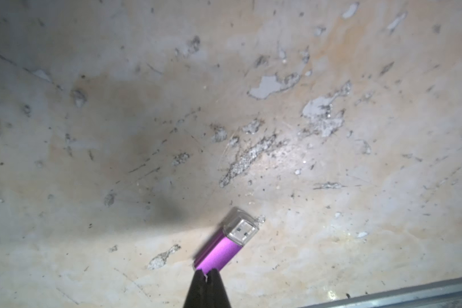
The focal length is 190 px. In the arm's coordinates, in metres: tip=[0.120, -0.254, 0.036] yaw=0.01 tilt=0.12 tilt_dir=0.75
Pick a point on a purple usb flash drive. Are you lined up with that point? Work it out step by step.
Purple usb flash drive: pixel (238, 229)
Going straight down, the gripper lands at: (209, 234)
Gap right in the picture ~ 0.017 m
Gap up in the picture ~ 0.005 m
Picture right, in the arm's axes = (cos(yaw), sin(yaw)) = (cos(0.01), sin(0.01)) = (1.000, 0.010)
Picture up, in the arm's axes = (-sin(yaw), cos(yaw)) = (-0.010, 1.000)
Move = gap right * picture right + gap up * picture up = 0.017 * (1.000, 0.010) + 0.005 * (-0.010, 1.000) = (0.017, 0.005) m
Target = tip + move = (0.120, -0.254) + (0.017, 0.005) = (0.137, -0.249) m
Length of the move = sqrt(0.017**2 + 0.005**2) = 0.018 m
Lined up (within 0.02 m)? 0.018 < 0.02, so yes
